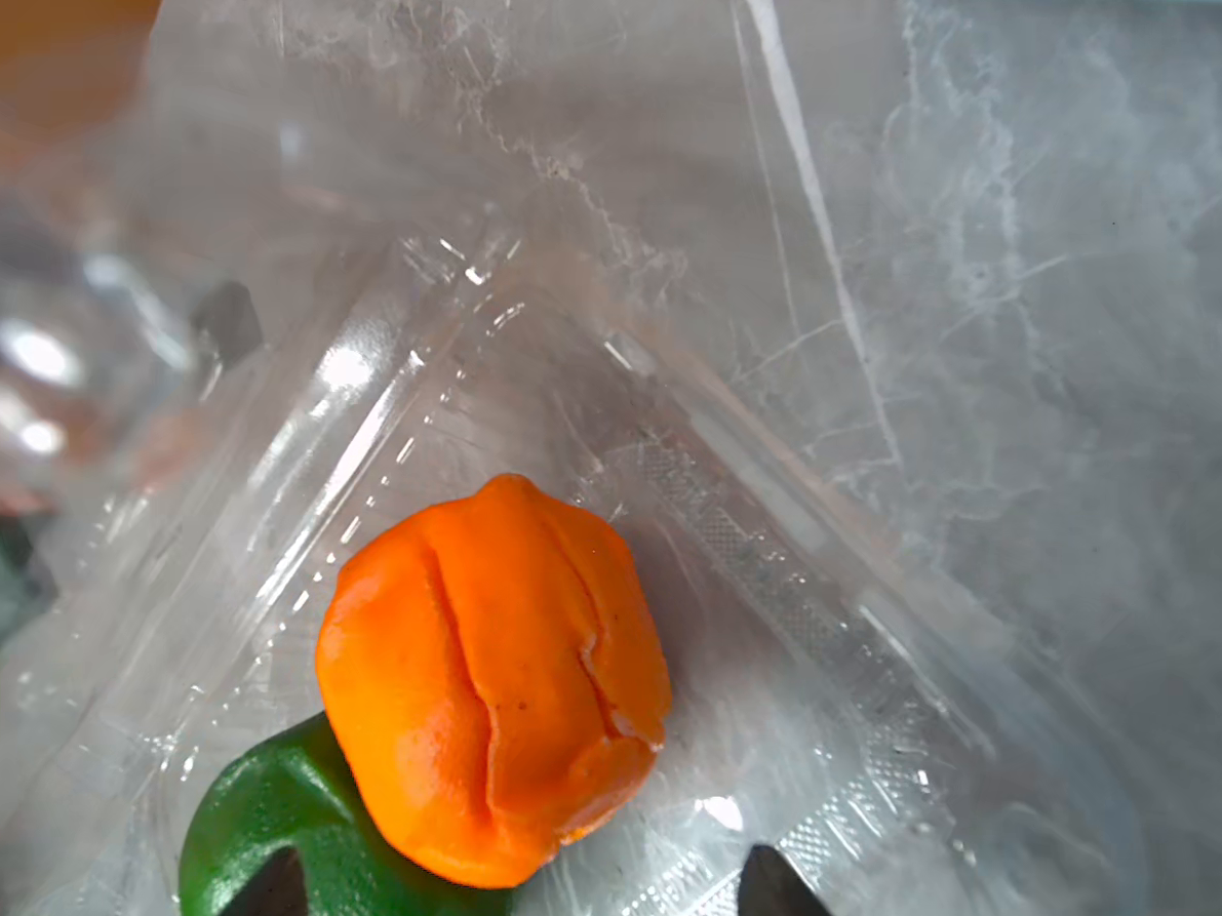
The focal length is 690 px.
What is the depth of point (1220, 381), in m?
0.113
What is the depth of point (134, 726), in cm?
30.8
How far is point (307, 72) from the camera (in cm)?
30.7
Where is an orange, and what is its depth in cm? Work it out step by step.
Pixel: (491, 667)
Opposite edges: (344, 754), (651, 616)
Apparent span = √((651 − 344)² + (754 − 616)²) = 337 px
Real span ≈ 6.5 cm
Distance from the camera = focal length × real span ÷ apparent span = 690 × 6.5 ÷ 337 = 13.3 cm
